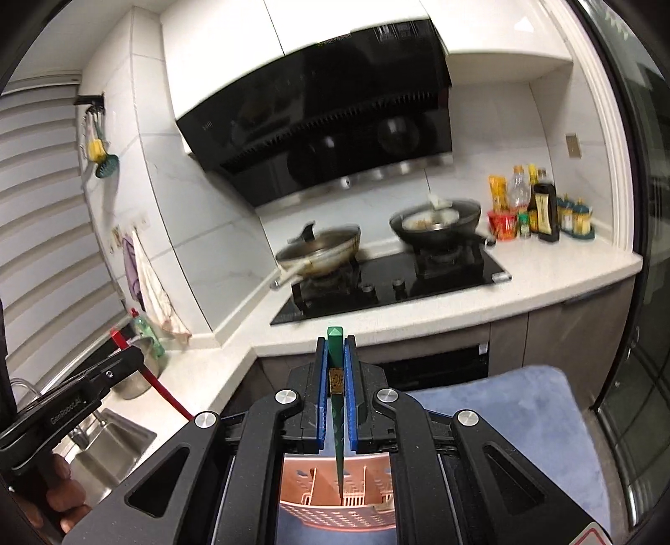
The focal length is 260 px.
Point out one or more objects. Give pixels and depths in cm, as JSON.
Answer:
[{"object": "green chopstick", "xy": [335, 356], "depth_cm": 11.1}]

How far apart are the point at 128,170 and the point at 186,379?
2.294 ft

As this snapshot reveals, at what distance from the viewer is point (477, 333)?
0.60m

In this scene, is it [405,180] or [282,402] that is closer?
[282,402]

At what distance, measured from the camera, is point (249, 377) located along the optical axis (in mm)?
700

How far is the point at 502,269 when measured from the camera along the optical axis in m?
0.66

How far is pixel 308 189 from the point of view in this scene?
103.2 centimetres

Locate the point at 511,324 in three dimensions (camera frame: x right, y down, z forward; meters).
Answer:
(0.461, 0.112, 0.568)

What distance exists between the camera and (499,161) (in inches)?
34.58

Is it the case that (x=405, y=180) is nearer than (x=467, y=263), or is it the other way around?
(x=467, y=263)

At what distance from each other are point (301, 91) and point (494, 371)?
1.01m

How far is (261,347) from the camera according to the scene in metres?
0.73

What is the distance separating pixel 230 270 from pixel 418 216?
73.3 cm

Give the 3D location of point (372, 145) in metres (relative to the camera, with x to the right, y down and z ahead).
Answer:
(0.134, -0.506, 0.865)

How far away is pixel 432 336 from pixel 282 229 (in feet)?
2.83

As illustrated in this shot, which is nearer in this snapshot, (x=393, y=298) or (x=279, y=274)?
(x=393, y=298)

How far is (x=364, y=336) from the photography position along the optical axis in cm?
64.3

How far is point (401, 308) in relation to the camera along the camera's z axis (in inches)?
26.92
